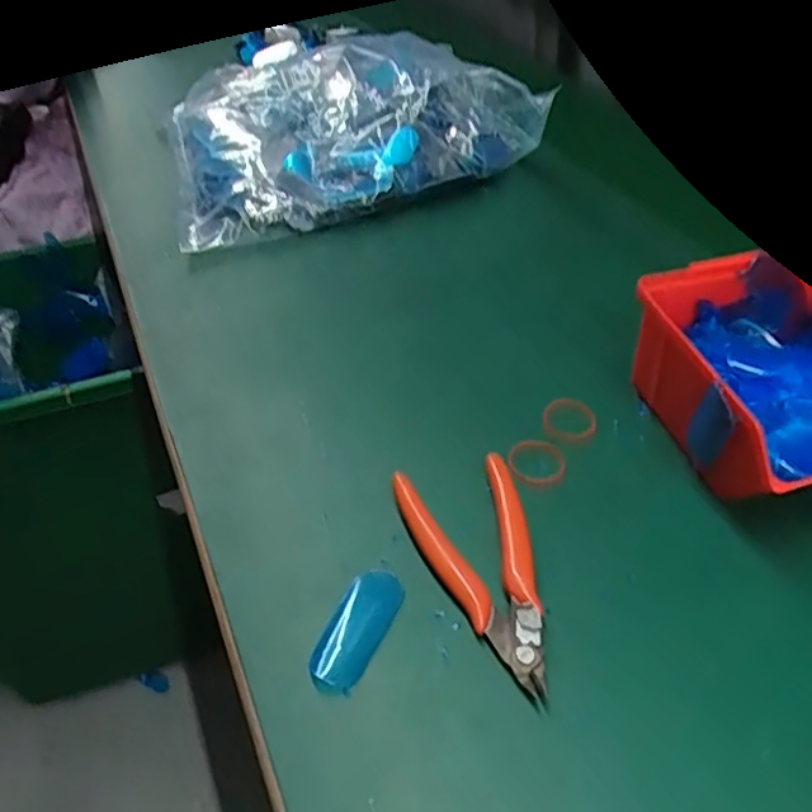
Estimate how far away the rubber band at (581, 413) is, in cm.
39.7
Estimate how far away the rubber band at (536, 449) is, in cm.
37.2
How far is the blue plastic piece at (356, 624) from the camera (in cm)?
31.3
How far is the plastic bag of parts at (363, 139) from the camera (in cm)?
61.5
